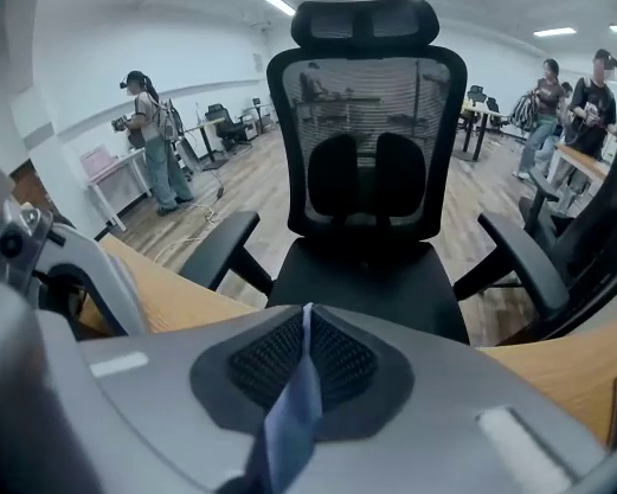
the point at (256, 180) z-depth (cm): 218
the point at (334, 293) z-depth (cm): 46
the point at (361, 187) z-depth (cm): 47
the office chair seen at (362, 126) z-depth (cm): 38
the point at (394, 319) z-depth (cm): 38
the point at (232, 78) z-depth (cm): 311
